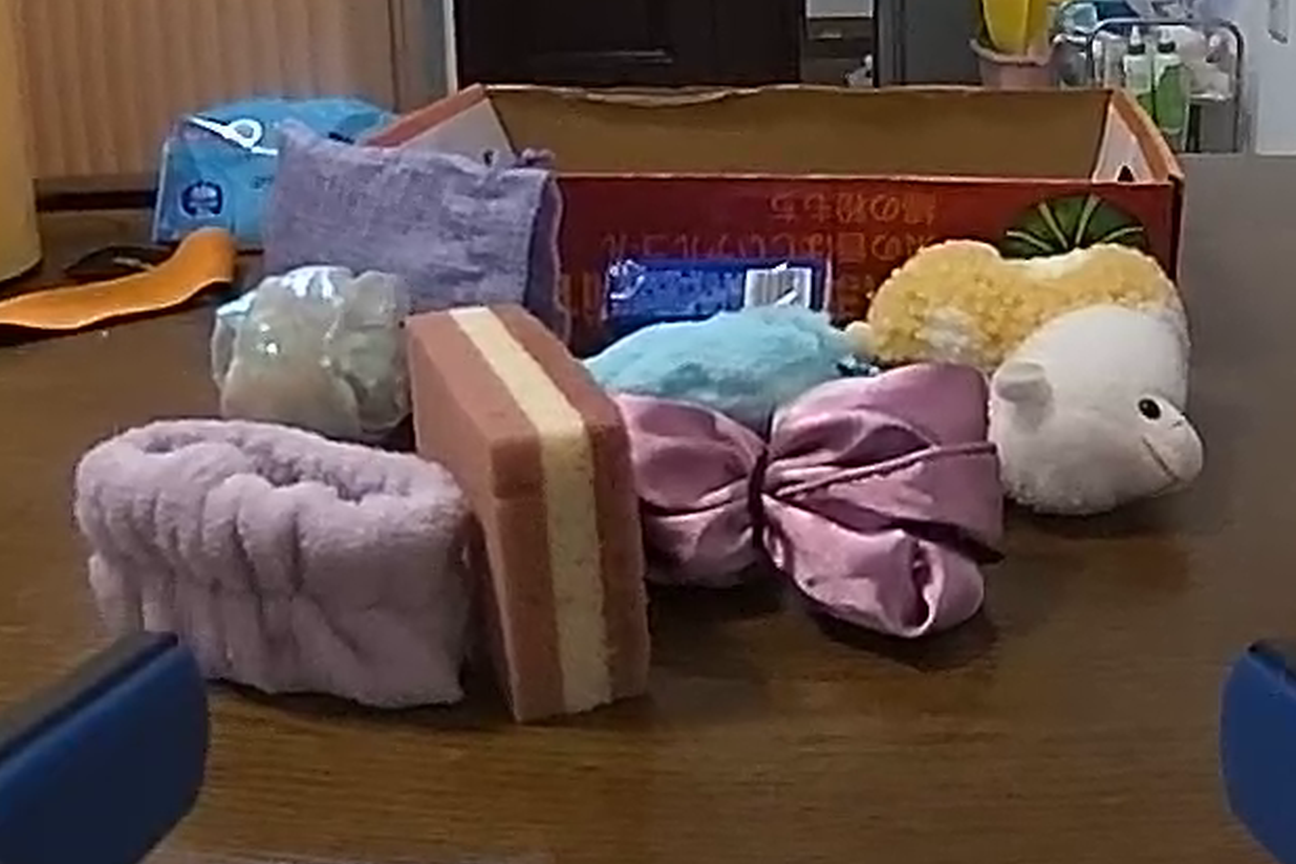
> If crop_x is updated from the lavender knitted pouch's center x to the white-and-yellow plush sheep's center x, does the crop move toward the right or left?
Right
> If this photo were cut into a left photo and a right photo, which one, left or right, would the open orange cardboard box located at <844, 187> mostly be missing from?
Left
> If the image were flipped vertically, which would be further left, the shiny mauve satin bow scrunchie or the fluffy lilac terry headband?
The fluffy lilac terry headband
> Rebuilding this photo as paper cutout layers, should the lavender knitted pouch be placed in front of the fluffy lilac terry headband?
No
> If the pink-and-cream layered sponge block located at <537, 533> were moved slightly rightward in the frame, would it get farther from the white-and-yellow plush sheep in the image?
No
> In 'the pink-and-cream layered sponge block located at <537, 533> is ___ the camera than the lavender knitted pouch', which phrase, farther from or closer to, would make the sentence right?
Closer to
